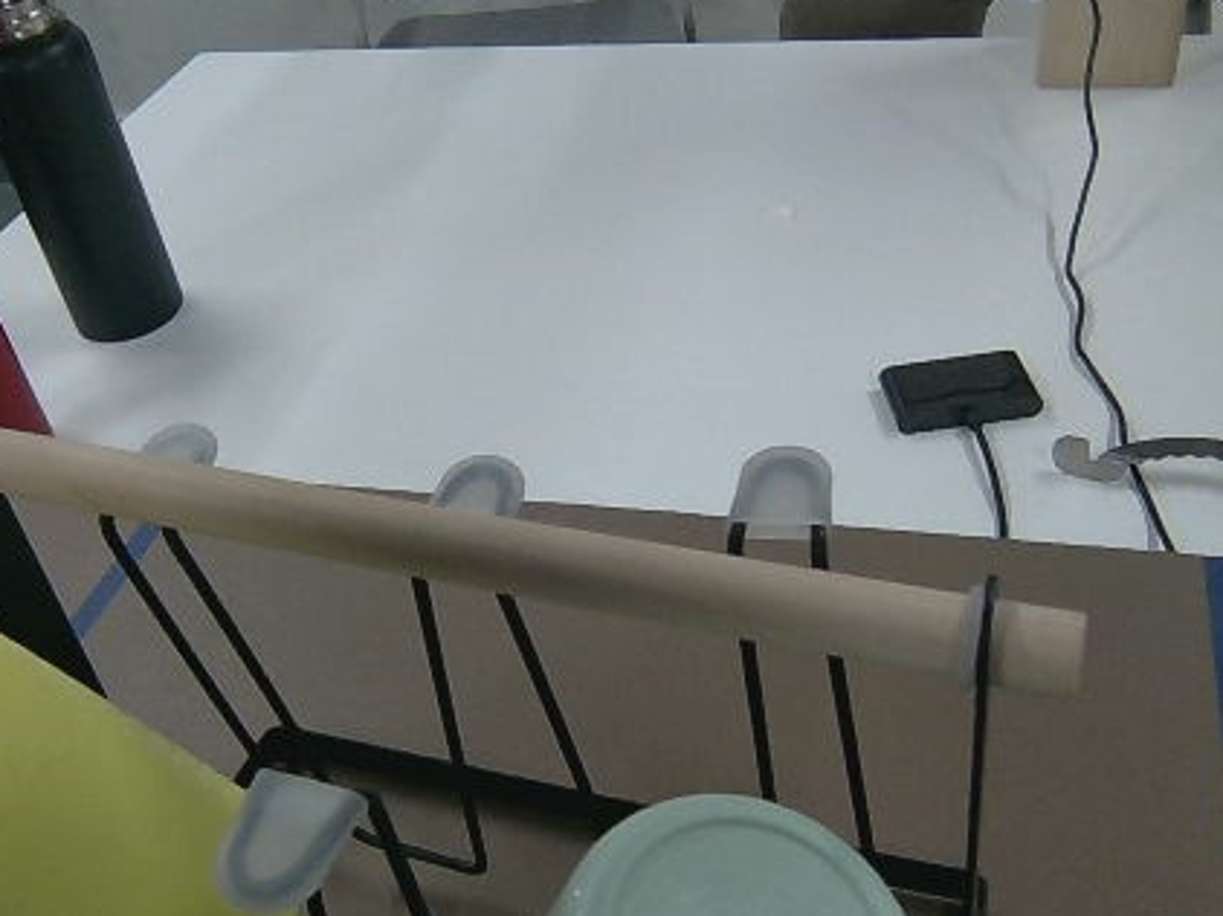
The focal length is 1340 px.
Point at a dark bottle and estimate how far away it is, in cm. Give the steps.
Location: (24, 56)
Edge pixels: (7, 166), (113, 121)
Size in the image = √((113 - 7)² + (166 - 121)²) = 115 px
Actual size ≈ 6.7 cm
Distance = focal length × actual size / size in the image = 1340 × 6.7 / 115 = 78.1 cm
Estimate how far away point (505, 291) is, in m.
0.855
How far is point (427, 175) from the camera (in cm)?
99.1
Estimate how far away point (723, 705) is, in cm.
44.0
